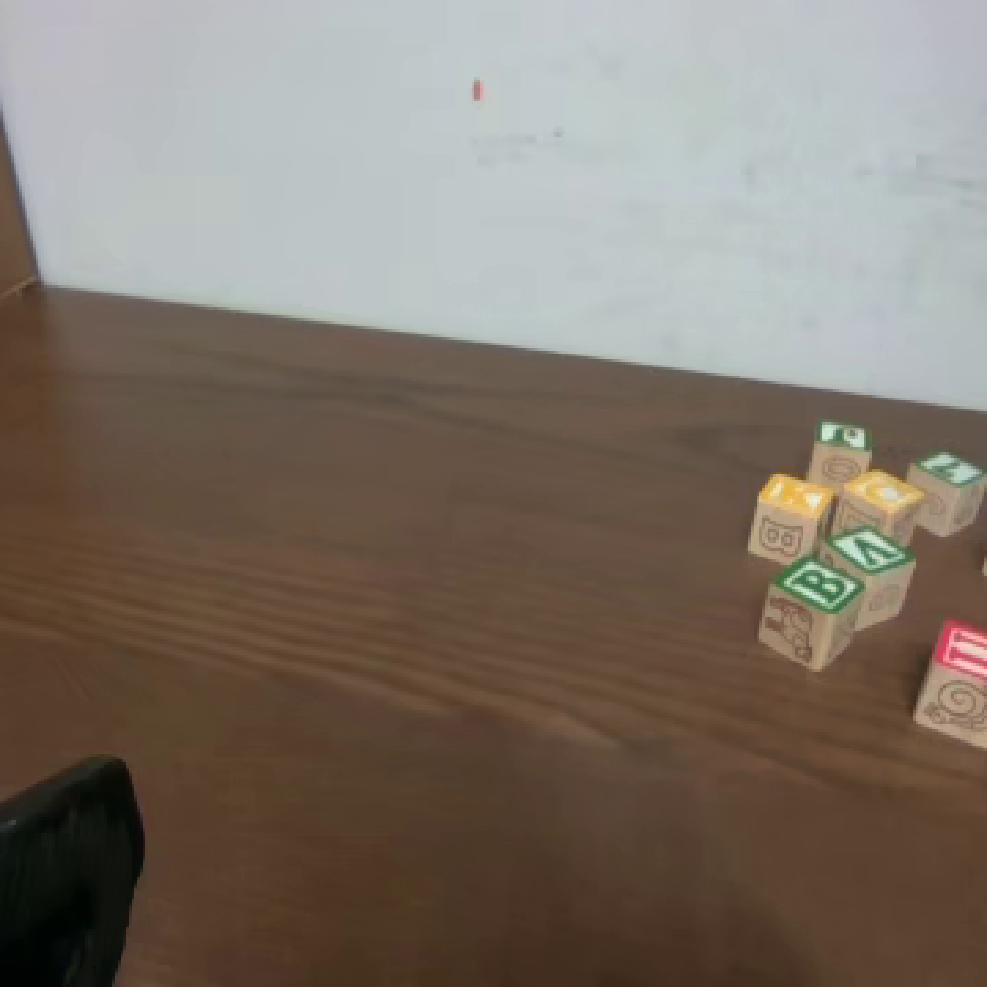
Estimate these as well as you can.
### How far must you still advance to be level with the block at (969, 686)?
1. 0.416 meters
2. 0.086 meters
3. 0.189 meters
3

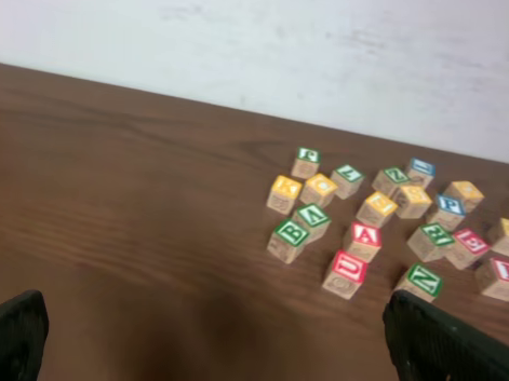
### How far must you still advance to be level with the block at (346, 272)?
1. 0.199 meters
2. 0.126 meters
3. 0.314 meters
1

